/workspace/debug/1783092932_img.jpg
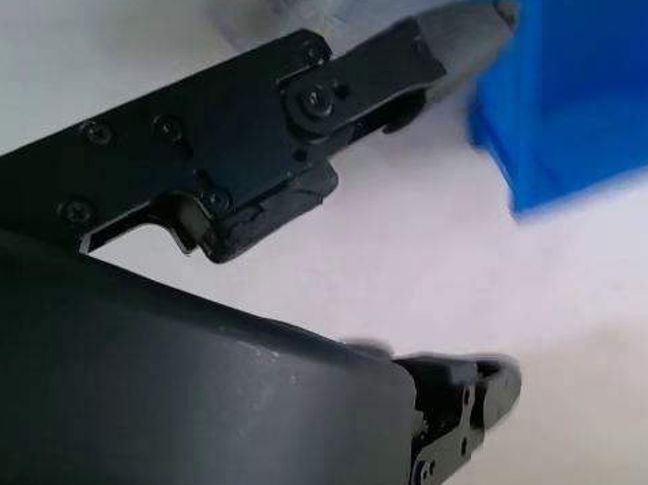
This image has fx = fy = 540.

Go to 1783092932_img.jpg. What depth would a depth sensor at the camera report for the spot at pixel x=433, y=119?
Measured from the camera, the spot at pixel x=433, y=119 is 319 mm away.

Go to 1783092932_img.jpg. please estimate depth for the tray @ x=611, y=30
From where the picture was taken, the tray @ x=611, y=30 is about 293 mm away.

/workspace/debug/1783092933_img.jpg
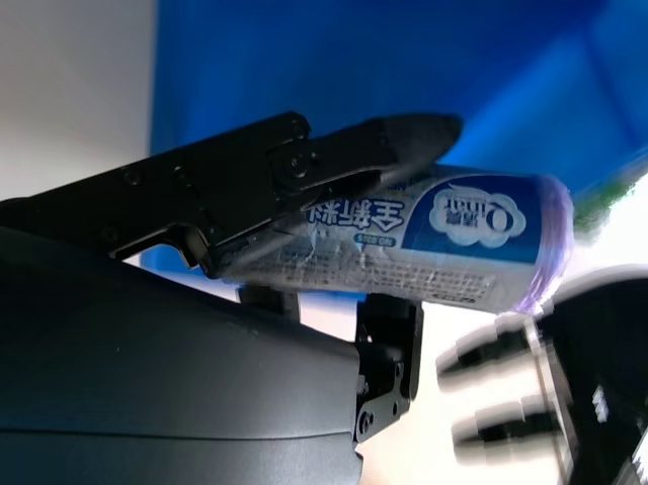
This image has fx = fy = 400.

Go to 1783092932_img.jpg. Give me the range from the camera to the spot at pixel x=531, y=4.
The camera depth at the spot at pixel x=531, y=4 is 206 mm.

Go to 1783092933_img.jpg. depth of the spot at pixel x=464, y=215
The camera sees the spot at pixel x=464, y=215 at a depth of 97 mm.

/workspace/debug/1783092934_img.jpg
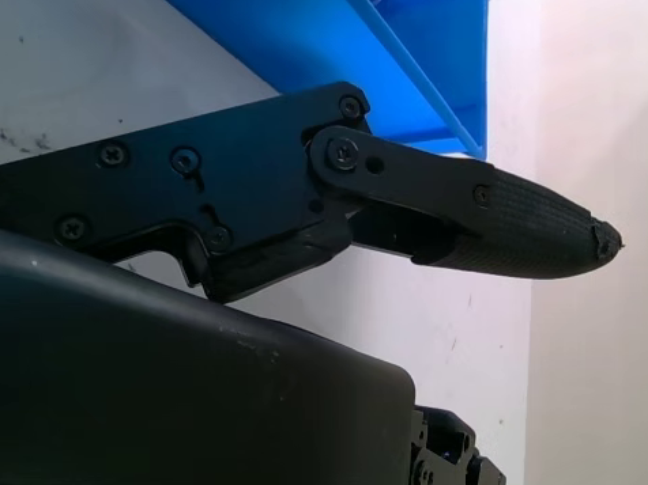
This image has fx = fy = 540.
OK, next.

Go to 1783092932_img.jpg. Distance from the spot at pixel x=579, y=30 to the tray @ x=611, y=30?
The straight-line distance between the tray @ x=611, y=30 and the spot at pixel x=579, y=30 is 22 mm.

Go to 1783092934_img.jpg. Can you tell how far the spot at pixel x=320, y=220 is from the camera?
The z-distance from the camera to the spot at pixel x=320, y=220 is 82 mm.

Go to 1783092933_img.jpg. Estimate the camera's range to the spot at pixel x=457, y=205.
The camera is separated from the spot at pixel x=457, y=205 by 98 mm.

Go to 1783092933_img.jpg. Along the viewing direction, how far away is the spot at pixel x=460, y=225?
The z-distance from the camera to the spot at pixel x=460, y=225 is 97 mm.

